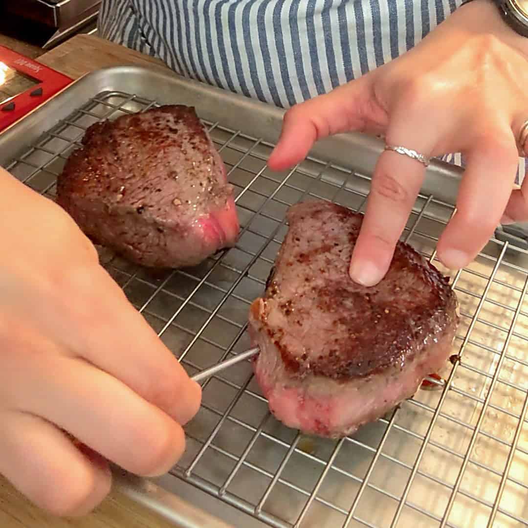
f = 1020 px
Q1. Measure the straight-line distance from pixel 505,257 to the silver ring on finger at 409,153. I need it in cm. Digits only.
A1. 9.9

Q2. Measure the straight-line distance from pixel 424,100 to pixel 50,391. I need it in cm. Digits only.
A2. 20.3

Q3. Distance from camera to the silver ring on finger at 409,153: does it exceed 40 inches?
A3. nope

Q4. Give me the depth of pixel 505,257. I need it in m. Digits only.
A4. 0.500

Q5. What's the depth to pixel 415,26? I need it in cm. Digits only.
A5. 54.2

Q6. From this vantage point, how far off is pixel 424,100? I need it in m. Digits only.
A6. 0.432

